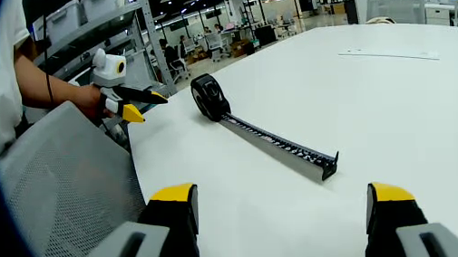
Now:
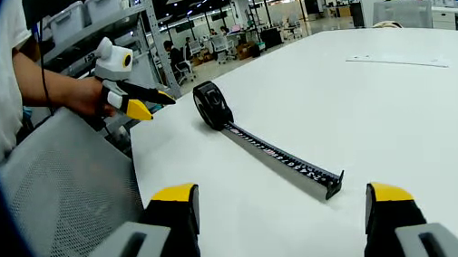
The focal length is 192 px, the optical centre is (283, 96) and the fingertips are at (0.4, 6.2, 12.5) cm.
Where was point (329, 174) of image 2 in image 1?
[325, 156]
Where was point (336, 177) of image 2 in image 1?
[332, 159]
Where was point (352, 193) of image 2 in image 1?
[347, 175]
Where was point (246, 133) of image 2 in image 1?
[243, 122]
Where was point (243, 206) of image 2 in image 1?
[242, 204]
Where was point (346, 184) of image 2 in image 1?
[342, 166]
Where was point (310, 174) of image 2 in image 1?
[306, 157]
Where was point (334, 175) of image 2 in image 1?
[329, 157]
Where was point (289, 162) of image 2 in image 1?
[286, 147]
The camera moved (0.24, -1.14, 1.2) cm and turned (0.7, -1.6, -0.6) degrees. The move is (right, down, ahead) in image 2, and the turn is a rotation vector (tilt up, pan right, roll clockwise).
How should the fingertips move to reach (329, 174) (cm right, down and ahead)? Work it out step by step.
In image 1: (325, 156)
Lens distortion: too large to triangulate
Estimated depth ~ 17.6 cm
Right of the camera ~ 4.6 cm
Down from the camera ~ 7.8 cm
From the fingertips = (right, down, depth) - fingertips = (4.6, 7.8, 17.6) - (0.4, 6.2, 12.5) = (4.2, 1.6, 5.1) cm
If I closed now, would that point be between the fingertips? no
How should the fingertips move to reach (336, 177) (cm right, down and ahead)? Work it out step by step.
In image 1: (332, 159)
Lens distortion: too large to triangulate
Estimated depth ~ 16.9 cm
Right of the camera ~ 5.2 cm
Down from the camera ~ 7.9 cm
From the fingertips = (right, down, depth) - fingertips = (5.2, 7.9, 16.9) - (0.4, 6.2, 12.5) = (4.8, 1.7, 4.4) cm
If I closed now, would that point be between the fingertips? no
